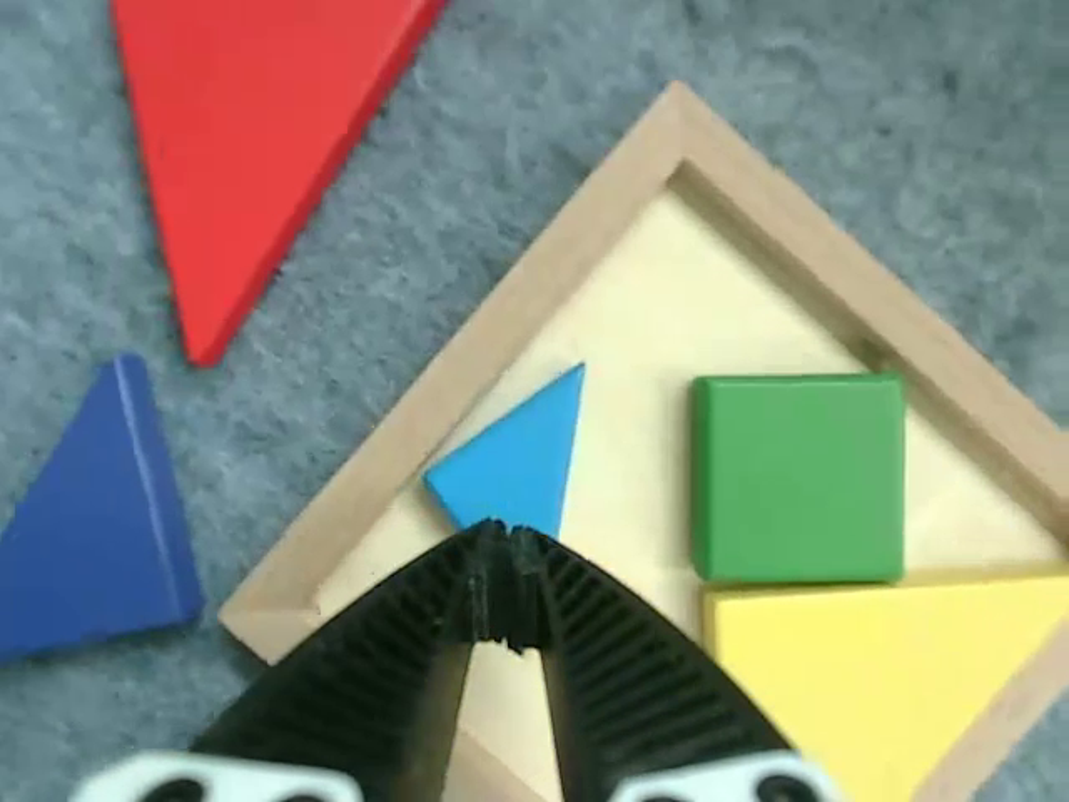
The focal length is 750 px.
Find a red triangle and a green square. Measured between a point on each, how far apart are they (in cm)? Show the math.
Red triangle: at (254, 96), depth ≈ 12.7 cm
Green square: at (795, 455), depth ≈ 12.9 cm
Offset in the image plane ≈ 11.0 cm
Depth offset = 12.9 - 12.7 = 0.2 cm
Straight-line distance = √(offset in the image plane² + depth offset²) = √(11.0² + 0.2²) = 11.0 cm
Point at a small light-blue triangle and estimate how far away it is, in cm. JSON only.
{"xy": [506, 475], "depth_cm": 13.2}
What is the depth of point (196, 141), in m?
0.127
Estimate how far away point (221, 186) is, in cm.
12.8
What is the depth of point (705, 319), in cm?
13.6
